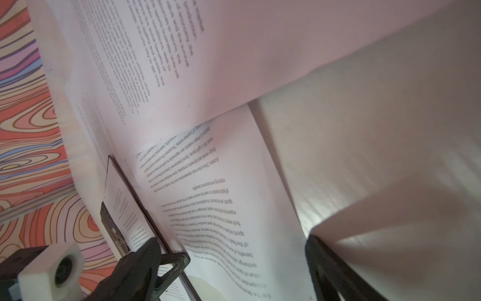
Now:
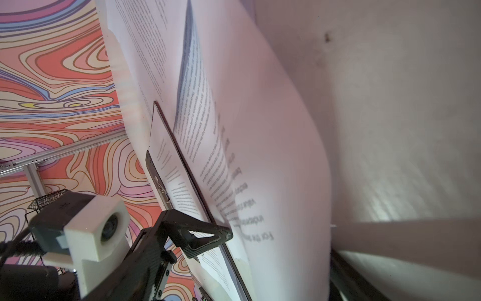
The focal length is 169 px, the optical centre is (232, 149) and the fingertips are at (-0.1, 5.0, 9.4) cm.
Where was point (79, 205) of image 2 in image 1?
[33, 255]
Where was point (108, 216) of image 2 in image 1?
[63, 256]
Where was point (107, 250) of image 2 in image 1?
[61, 292]
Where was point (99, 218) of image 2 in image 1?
[53, 259]
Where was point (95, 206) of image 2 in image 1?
[48, 252]
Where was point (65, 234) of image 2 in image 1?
[19, 281]
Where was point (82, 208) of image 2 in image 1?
[36, 257]
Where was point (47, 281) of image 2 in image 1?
out of view
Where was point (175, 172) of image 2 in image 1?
[133, 217]
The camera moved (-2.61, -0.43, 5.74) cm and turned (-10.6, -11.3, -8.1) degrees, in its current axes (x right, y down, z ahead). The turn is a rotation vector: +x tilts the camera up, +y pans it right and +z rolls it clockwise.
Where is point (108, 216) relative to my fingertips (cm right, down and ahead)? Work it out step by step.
Match in image 1: (63, 256)
Lens distortion: small, but non-square pixels can throw off triangulation
Depth by eye: about 12.8 cm
Right of the camera: about -9.4 cm
Down from the camera: about 4.7 cm
From the fingertips = (right, down, depth) - fingertips = (-9.4, 4.7, 12.8) - (-0.1, 5.0, 9.4) = (-9.3, -0.3, 3.4) cm
Would closing now pinch that exact spot? no
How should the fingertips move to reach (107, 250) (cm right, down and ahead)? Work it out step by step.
Match in image 1: (61, 292)
Lens distortion: small, but non-square pixels can throw off triangulation
Depth by eye: about 12.9 cm
Right of the camera: about -9.5 cm
Down from the camera: about 7.2 cm
From the fingertips = (right, down, depth) - fingertips = (-9.5, 7.2, 12.9) - (-0.1, 5.0, 9.4) = (-9.4, 2.2, 3.5) cm
Would closing now pinch that exact spot? no
